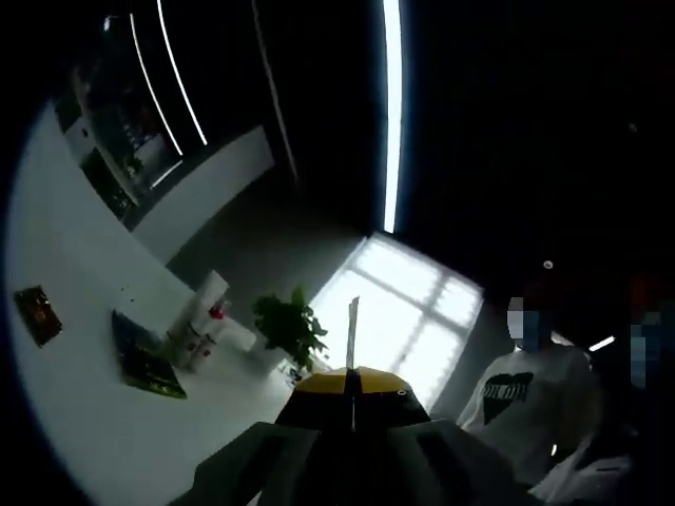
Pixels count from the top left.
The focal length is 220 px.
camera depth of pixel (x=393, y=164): 205 centimetres
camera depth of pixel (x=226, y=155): 218 centimetres
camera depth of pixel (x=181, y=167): 191 centimetres
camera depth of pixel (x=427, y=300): 252 centimetres
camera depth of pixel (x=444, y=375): 207 centimetres
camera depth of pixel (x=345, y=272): 266 centimetres
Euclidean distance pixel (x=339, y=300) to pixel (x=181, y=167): 249 centimetres
